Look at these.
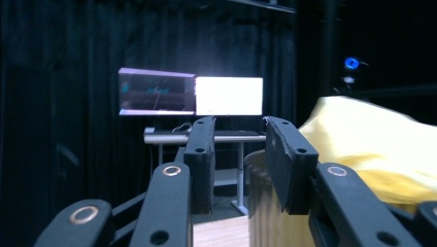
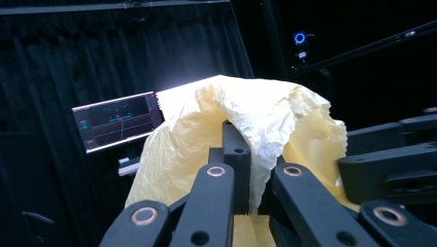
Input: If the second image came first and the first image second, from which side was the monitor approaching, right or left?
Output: left
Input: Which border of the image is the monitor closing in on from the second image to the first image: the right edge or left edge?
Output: right edge
